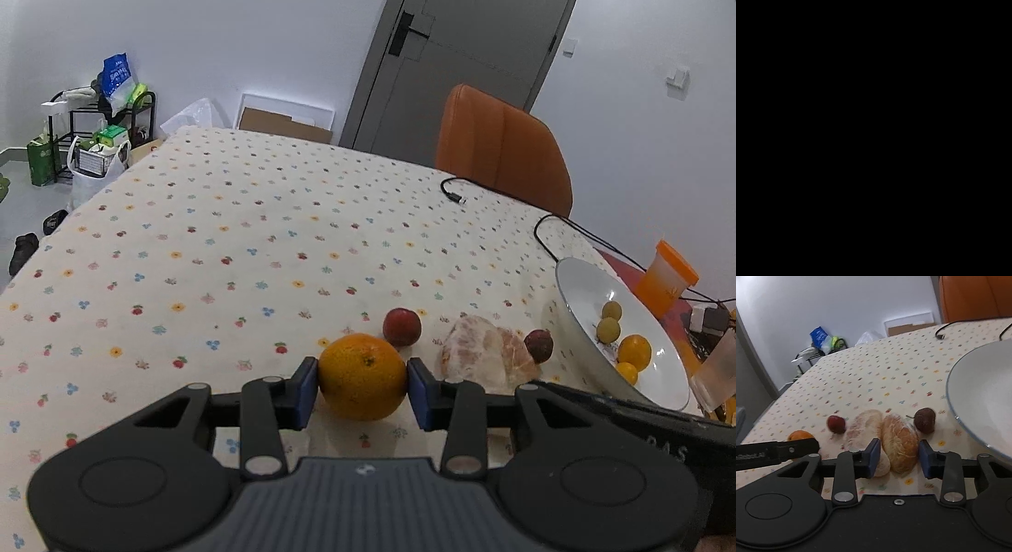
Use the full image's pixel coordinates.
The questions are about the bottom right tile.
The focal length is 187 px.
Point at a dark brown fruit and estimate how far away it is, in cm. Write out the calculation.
Position in the image: (925, 420)
Edges: (922, 434), (925, 407)
Size in pixels = √((925 − 922)² + (434 − 407)²) = 27 px
Physical size ≈ 2.7 cm
Depth = focal length × physical size ÷ size in pixels = 187 × 2.7 ÷ 27 = 18.7 cm
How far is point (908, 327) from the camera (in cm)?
155.7
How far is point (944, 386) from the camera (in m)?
0.238
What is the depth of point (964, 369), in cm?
20.2
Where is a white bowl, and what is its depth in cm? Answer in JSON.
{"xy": [974, 393], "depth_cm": 18.8}
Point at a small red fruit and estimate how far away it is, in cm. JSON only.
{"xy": [836, 424], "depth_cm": 21.8}
